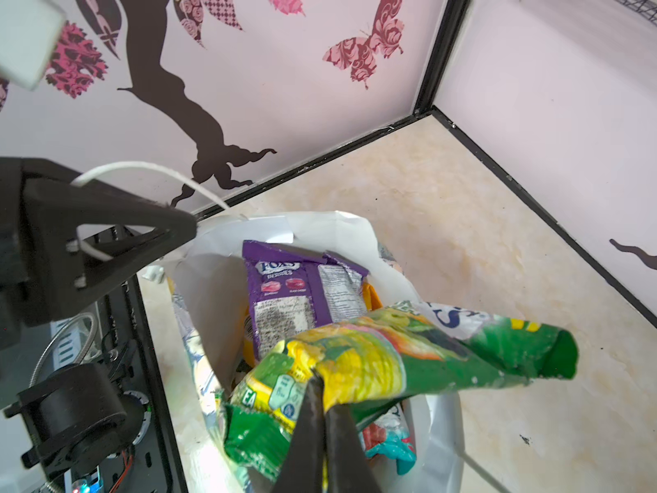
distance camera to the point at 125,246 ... 6.6 in
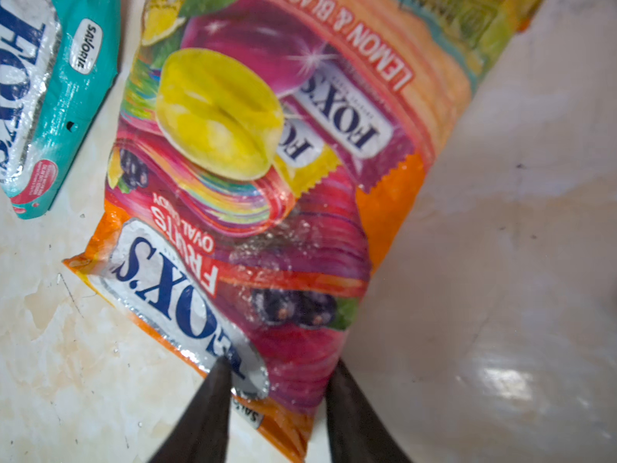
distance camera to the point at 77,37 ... 4.3 in
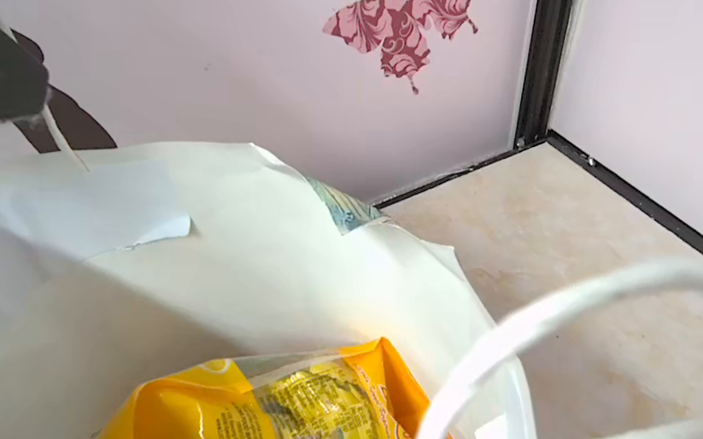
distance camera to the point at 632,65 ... 24.3 in
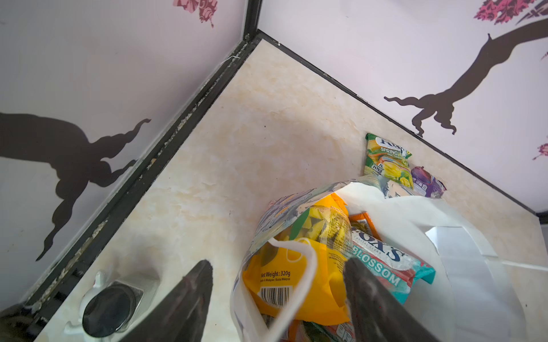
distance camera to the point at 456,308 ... 7.9 in
